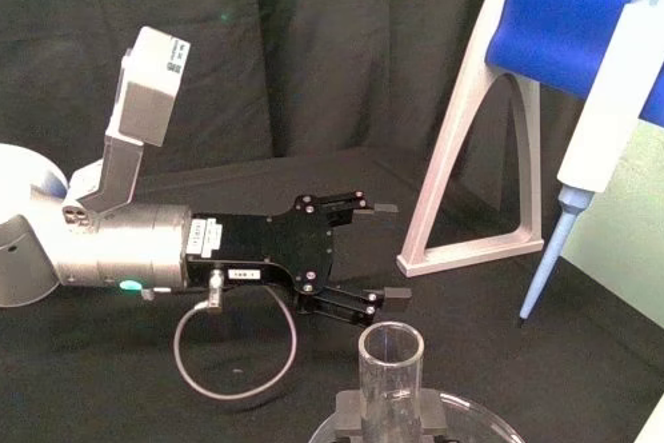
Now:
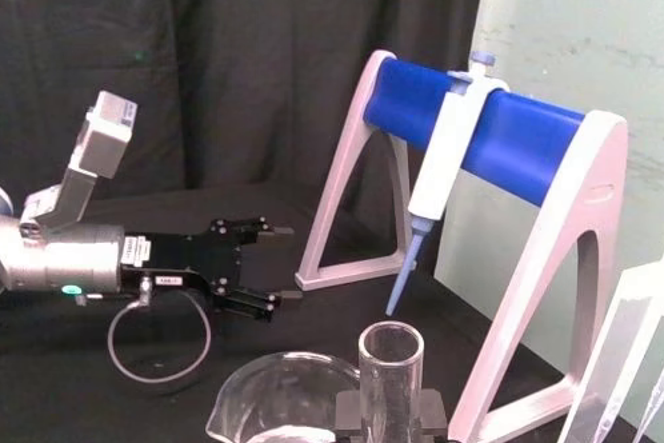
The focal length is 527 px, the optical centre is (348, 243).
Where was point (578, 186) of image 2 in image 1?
out of view
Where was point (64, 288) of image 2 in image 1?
[122, 284]
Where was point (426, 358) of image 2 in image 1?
[566, 368]
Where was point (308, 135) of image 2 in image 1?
[409, 91]
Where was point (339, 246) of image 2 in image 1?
[449, 222]
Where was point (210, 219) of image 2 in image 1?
[294, 195]
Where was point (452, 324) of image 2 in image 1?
[602, 327]
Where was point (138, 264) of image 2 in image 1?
[206, 255]
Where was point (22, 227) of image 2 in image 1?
[65, 211]
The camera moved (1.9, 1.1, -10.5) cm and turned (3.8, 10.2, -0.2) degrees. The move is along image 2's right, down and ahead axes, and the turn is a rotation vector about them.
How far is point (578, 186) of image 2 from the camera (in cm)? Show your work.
Same point in image 1: out of view, so can't triangulate
Depth: about 34.3 cm
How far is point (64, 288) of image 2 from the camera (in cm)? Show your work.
Same point in image 1: (122, 284)
Lens distortion: small
Without the rotation = (122, 284) rotated by (-3.8, -10.2, 0.2) degrees = (-2, 324)
Parallax in x = -2 - 64 = -66 px
Pixels from centre = -2 - 348 = -350 px
Depth = (focal length * move right - pixels from centre * move ahead) / parallax = (527 * 1.9 - (-350) * (-10.5)) / (-66) = (1001.3 - 3675) / (-66) = -2673.7 / (-66) = 40.5 cm
